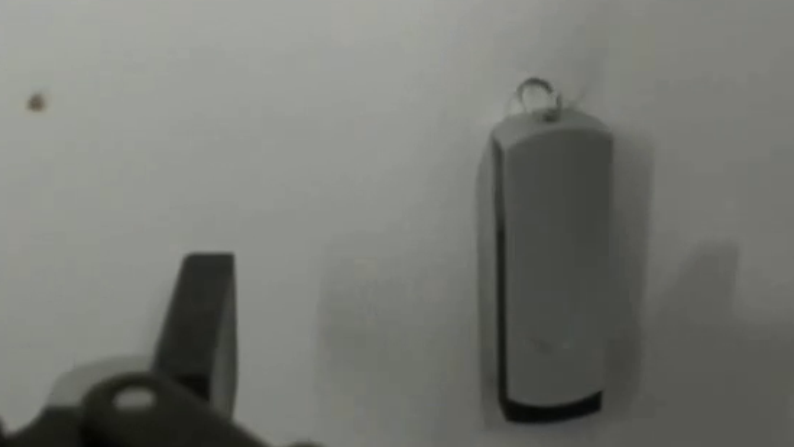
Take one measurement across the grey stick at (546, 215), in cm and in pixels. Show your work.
Actual span ≈ 5.8 cm
Opposite edges: (544, 80), (550, 422)
Span in the image = √((550 − 544)² + (422 − 80)²) = 342 px
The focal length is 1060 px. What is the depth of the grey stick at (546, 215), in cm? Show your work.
Depth = focal length × actual span / span in the image = 1060 × 5.8 / 342 = 18.0 cm
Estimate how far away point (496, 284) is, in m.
0.174
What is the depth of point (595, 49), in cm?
16.5
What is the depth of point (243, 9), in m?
0.158
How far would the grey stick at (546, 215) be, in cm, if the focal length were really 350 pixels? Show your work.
Depth = focal length × actual span / span in the image = 350 × 5.8 / 342 = 5.9 cm
